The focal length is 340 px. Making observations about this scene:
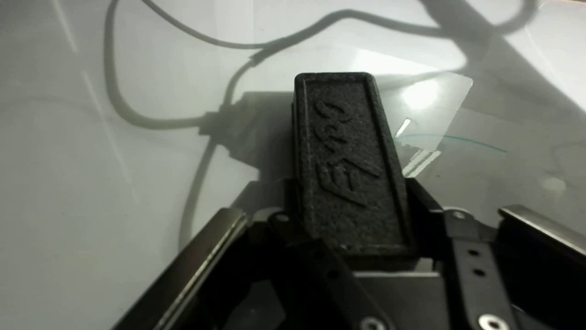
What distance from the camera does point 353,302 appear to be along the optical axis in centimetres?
7.4

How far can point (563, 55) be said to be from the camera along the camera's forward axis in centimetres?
34.5

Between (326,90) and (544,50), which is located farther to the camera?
(544,50)

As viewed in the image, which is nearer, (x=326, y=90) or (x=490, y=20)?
(x=326, y=90)

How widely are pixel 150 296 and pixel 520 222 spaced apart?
0.119m

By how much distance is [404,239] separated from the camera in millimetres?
132

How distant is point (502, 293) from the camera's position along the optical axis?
0.258 feet

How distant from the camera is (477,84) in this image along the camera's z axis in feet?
0.960

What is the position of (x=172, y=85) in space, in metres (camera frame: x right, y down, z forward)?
(-0.097, -0.065, 0.273)

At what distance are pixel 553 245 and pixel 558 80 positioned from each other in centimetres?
27.8

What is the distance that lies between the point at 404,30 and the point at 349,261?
0.313 meters

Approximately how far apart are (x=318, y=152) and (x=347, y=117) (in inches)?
1.11

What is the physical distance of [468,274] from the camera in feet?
0.284

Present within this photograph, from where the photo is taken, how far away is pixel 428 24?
0.381 metres

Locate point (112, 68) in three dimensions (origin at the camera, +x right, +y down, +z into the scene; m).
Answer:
(-0.152, -0.082, 0.284)

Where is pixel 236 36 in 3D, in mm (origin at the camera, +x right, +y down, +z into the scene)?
(-54, -126, 328)

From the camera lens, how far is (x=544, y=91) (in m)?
0.292

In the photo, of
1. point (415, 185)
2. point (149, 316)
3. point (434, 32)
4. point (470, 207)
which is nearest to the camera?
point (149, 316)

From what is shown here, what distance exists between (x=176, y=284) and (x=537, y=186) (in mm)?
225

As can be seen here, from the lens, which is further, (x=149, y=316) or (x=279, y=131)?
(x=279, y=131)

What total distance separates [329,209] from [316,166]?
2.3cm

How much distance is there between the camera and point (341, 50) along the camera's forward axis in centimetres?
32.2

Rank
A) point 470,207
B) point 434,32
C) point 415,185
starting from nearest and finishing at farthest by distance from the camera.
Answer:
1. point 415,185
2. point 470,207
3. point 434,32
